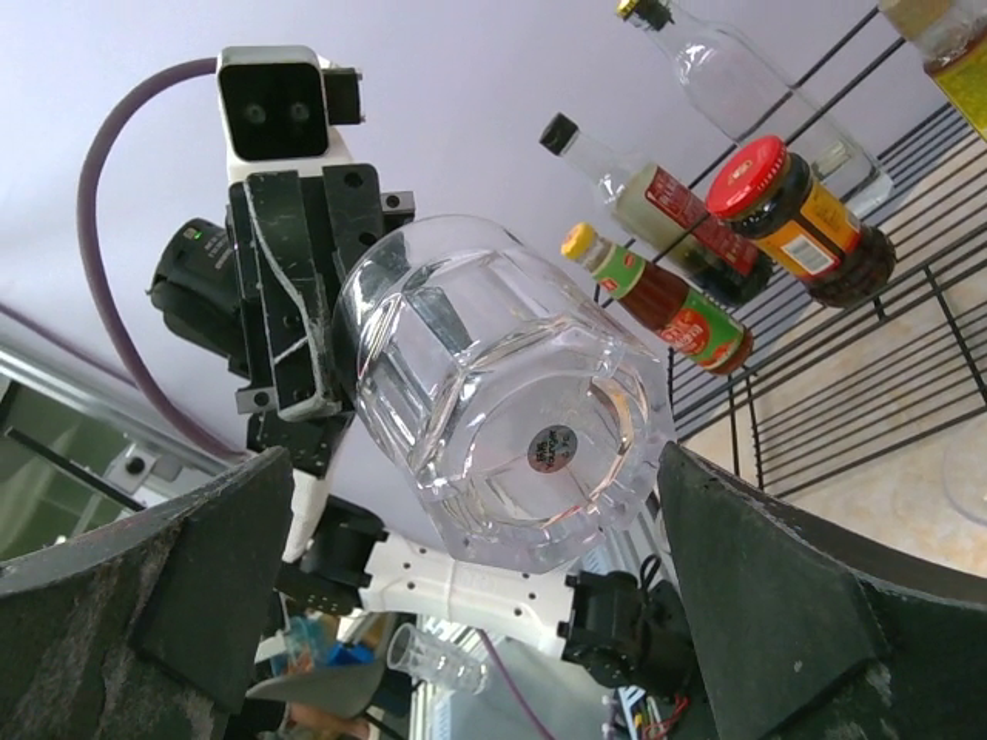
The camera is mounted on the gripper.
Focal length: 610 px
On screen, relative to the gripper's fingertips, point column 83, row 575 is lower.
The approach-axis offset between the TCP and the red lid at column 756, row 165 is 30 centimetres.
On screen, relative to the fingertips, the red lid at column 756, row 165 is higher.
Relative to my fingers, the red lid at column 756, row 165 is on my right.
